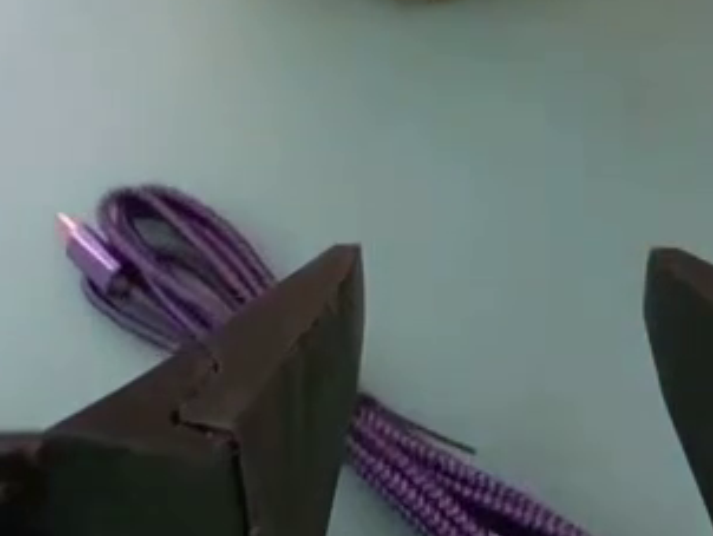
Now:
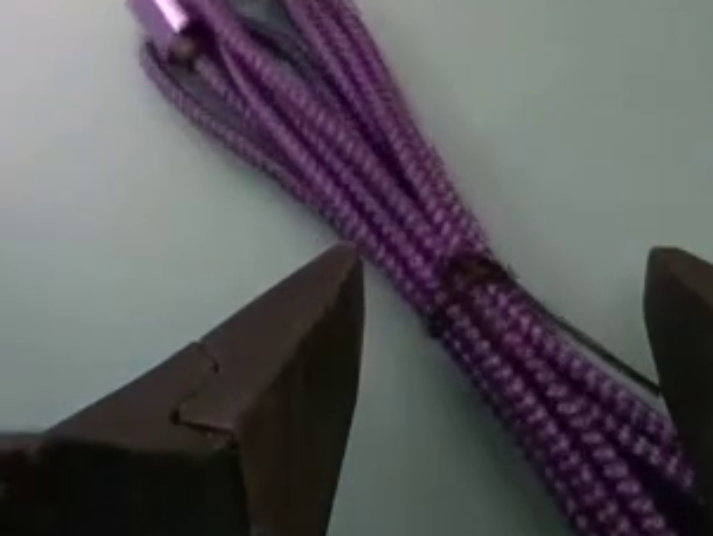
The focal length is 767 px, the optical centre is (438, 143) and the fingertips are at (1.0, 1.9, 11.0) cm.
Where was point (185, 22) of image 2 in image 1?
[118, 265]
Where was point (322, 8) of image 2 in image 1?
[213, 234]
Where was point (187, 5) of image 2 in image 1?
[114, 251]
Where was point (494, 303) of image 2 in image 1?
[373, 426]
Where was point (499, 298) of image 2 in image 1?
[368, 416]
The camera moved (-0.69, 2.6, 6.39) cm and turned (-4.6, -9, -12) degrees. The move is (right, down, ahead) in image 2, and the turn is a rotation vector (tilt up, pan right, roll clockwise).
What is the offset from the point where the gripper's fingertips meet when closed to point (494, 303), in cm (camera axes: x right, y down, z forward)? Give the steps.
Same point in image 1: (373, 426)
Lens distortion: small
Without the rotation = (373, 426) rotated by (4.6, 9, 12) degrees = (444, 350)
Shift in x = 444 − 494 = -50 px
Pixels from centre = 444 − 438 = 6 px
Depth = (focal length × move right − pixels from centre × move ahead) / shift = (767 × (-0.69) − 6 × 6.39) / (-50) = (-529.23 − 38.34) / (-50) = -567.57 / (-50) = 11.4 cm
Right of the camera = (x − centre x) × depth / focal length = (494 − 438) × 11.4 / 767 = 0.8 cm
Down from the camera = (y − centre y) × depth / focal length = (303 − 143) × 11.4 / 767 = 2.4 cm
Offset = (right, down, depth) − fingertips = (0.8, 2.4, 11.4) − (1.0, 1.9, 11.0) = (-0.2, 0.5, 0.4) cm
Between the fingers? yes
